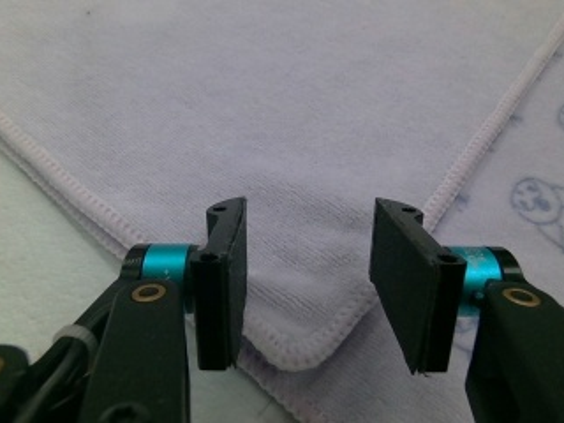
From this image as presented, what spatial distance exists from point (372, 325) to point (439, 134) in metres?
0.08

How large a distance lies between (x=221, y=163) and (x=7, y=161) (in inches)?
3.08

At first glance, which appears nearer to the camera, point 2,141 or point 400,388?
point 400,388

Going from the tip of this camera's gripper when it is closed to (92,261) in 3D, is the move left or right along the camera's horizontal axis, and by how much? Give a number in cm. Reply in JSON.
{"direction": "left", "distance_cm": 6.6}

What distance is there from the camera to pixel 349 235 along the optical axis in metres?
0.11

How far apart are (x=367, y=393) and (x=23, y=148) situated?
0.462 ft

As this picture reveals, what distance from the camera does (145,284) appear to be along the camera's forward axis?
7.0 cm

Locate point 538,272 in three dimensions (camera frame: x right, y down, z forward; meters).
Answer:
(0.084, 0.020, 0.126)

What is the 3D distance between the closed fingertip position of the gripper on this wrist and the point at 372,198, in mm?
26

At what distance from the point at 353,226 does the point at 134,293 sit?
0.07 meters

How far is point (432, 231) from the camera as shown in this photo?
0.381 ft

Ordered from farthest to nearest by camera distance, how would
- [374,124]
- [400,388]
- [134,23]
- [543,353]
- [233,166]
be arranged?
[134,23], [374,124], [233,166], [400,388], [543,353]

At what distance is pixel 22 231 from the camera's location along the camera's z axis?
0.398ft

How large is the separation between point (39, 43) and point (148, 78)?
55mm

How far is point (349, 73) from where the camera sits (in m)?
0.17

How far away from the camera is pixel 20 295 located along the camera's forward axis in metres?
0.11

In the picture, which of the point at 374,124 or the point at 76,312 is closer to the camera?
the point at 76,312

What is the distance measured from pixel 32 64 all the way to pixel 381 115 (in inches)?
5.81

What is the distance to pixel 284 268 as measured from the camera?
0.10 metres

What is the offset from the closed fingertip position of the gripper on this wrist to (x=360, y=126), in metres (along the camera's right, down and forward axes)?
(0.023, -0.040, 0.035)

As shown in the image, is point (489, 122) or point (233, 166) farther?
point (489, 122)

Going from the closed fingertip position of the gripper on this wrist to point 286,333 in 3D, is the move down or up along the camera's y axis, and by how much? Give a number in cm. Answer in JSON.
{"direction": "down", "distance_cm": 2.8}

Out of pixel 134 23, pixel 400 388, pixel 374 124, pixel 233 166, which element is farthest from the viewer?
pixel 134 23

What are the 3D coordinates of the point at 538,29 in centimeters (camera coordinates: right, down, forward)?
(12.9, -9.2, 19.4)

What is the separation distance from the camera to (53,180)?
0.13 meters

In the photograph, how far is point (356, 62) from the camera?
0.17 m

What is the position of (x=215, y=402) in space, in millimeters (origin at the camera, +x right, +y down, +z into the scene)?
(-18, 51, 101)
